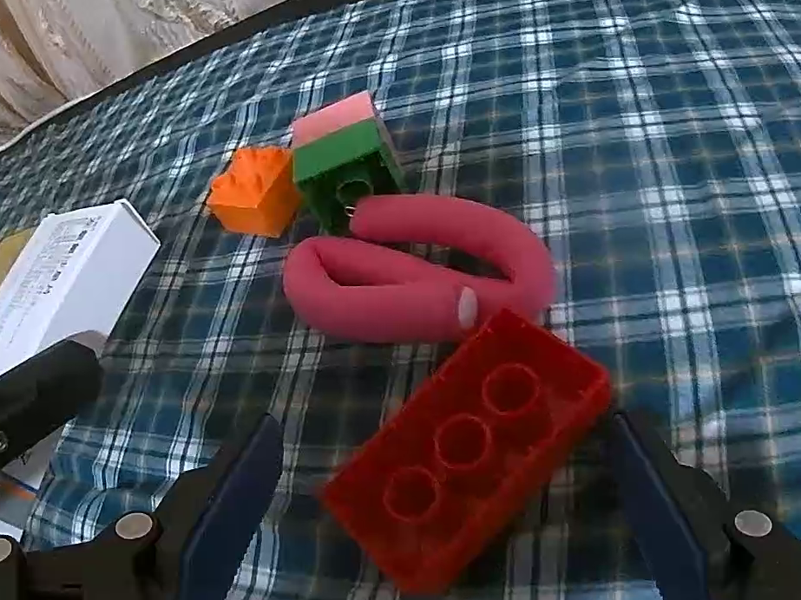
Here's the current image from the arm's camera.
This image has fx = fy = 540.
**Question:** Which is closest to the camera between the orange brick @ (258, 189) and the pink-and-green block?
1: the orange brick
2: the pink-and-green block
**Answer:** 2

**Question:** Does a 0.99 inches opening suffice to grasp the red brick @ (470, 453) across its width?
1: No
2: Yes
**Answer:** 1

